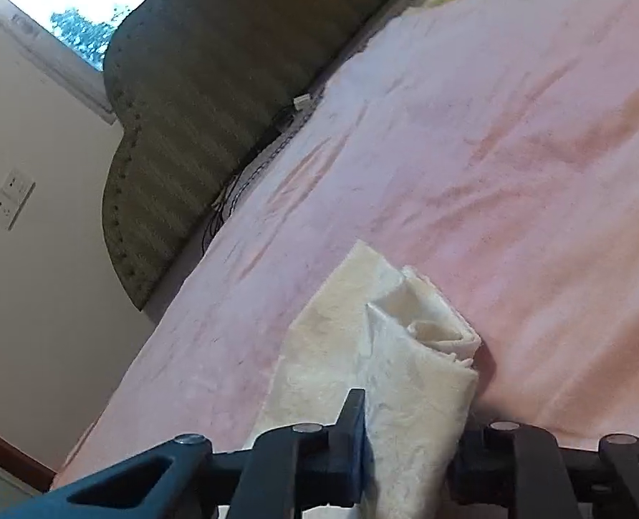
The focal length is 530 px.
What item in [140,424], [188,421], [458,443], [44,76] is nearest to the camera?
[458,443]

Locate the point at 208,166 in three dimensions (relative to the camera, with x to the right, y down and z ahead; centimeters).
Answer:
(-31.3, -25.7, 145.7)

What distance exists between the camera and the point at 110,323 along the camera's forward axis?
152.6 cm

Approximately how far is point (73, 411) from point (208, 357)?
1380 millimetres

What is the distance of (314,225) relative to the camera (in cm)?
42.5

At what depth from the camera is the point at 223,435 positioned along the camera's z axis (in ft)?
1.06

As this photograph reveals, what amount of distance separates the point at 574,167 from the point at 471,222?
2.19 inches

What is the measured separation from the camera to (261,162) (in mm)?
1239

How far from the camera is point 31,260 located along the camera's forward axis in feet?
4.74

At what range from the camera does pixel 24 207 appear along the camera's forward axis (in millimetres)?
1414

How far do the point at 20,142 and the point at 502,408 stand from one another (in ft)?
5.24

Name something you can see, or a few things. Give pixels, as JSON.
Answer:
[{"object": "pants", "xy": [409, 392]}]

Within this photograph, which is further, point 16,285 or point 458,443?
point 16,285

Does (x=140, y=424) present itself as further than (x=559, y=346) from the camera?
Yes

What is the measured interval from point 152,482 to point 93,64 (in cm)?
159.0

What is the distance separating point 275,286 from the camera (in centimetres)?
40.8

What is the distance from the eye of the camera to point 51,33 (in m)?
1.35

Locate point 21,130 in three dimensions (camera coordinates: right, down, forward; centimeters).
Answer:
(-88.4, -37.5, 136.8)
